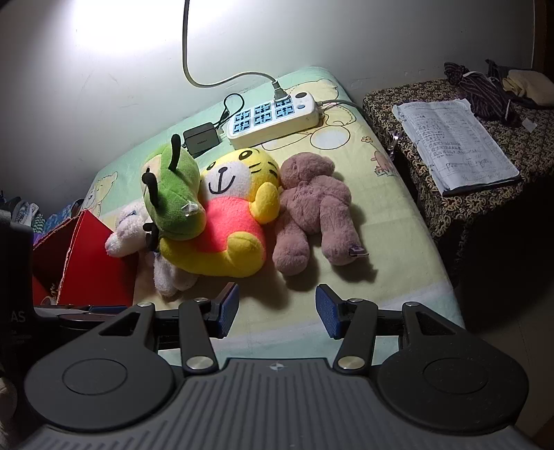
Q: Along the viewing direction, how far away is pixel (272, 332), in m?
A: Maybe 0.257 meters.
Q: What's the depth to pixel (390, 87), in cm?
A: Maybe 64.2 centimeters.
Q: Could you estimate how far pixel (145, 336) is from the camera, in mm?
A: Around 63 millimeters.
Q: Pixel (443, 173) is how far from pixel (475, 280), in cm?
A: Best guess: 61.8 centimeters.
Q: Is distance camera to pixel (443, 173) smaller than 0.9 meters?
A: Yep
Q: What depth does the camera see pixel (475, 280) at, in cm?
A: The camera is 74.3 centimeters from pixel (475, 280).
